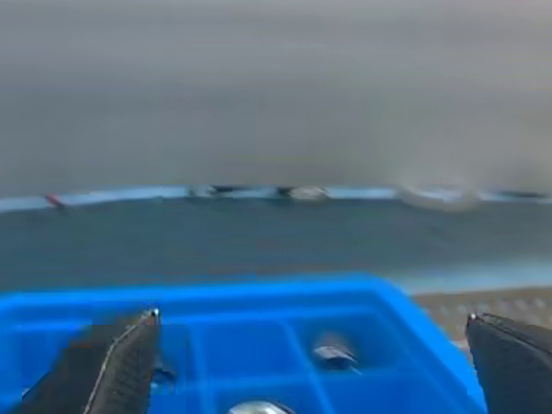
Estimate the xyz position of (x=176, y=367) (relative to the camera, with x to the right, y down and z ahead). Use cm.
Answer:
(-5.1, 8.4, 29.2)

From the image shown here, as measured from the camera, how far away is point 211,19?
59.7 cm

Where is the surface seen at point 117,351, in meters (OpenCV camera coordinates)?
(-0.022, 0.020, 0.079)

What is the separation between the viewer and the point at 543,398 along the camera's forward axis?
78 mm

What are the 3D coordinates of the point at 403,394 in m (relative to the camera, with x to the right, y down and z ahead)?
(0.063, 0.093, 0.279)

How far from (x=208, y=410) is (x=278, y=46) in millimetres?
458

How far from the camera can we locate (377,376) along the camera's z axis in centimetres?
27.6

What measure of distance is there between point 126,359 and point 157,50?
55.3 centimetres

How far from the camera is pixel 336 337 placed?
1.076 ft

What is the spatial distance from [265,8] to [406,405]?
450 millimetres

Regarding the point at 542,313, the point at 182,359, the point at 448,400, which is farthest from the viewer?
the point at 542,313

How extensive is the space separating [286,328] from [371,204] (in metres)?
0.378

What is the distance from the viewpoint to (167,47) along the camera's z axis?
596mm

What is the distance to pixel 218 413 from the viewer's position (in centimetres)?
25.2

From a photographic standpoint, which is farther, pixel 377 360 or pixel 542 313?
pixel 542 313

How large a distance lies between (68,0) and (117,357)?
0.549 meters

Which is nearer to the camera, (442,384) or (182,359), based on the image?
(442,384)

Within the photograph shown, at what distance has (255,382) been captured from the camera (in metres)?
0.266

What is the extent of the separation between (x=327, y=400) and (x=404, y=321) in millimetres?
66

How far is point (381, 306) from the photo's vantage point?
1.072 ft

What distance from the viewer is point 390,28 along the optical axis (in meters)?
0.636

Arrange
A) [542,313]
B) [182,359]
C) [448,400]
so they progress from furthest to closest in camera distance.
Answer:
[542,313], [182,359], [448,400]
